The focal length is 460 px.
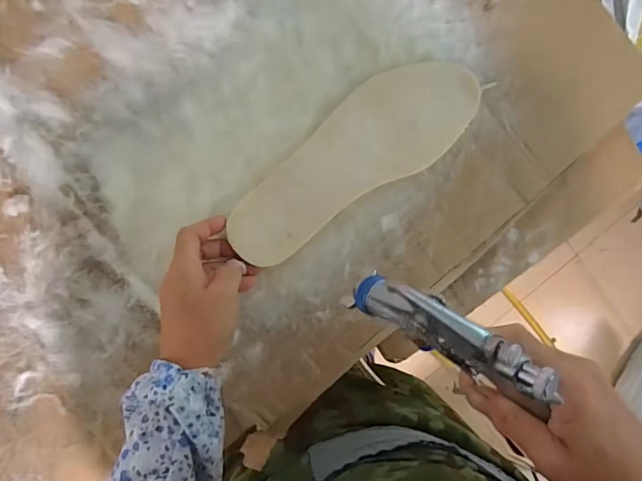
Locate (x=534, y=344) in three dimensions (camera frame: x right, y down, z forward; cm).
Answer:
(12.2, 5.9, 25.8)

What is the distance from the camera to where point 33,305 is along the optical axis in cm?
42.7

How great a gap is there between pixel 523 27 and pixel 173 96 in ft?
1.134

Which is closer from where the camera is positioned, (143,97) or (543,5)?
(143,97)

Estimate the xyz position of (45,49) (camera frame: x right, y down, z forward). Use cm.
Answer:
(-22.8, -15.8, 38.5)

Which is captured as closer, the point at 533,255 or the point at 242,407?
the point at 242,407

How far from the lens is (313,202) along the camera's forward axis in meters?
0.416

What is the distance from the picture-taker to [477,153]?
0.446 metres

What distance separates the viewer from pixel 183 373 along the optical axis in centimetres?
29.7

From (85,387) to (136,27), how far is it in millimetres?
329

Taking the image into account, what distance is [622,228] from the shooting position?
1.279 meters

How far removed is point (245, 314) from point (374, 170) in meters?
0.178

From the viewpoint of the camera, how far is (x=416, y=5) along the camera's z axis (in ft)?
1.464

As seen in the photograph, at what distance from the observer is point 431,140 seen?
1.429ft

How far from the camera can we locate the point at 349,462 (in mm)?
354

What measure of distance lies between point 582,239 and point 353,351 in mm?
1112

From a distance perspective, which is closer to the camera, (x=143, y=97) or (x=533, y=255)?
(x=143, y=97)

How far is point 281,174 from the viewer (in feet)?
1.354

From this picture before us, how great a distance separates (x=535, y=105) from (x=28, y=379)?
1.811ft

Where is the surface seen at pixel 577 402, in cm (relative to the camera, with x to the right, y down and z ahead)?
(13.5, 8.5, 23.6)

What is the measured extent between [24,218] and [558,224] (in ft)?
1.741
